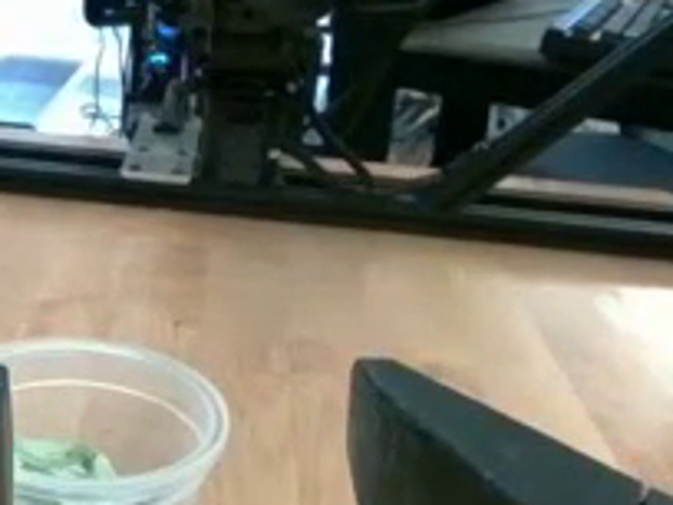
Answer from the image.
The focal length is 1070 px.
- Of the spot at pixel (8, 24) and the spot at pixel (506, 292), which one is farther from the camera?
- the spot at pixel (8, 24)
- From the camera, how far is the spot at pixel (301, 193)? In mm, please.
- 794 mm
- If I'm looking through this camera, how far away is the spot at pixel (216, 447)? In mm, please.
- 367 mm
- The spot at pixel (377, 427): more than 250 mm from the lens or not?
- no
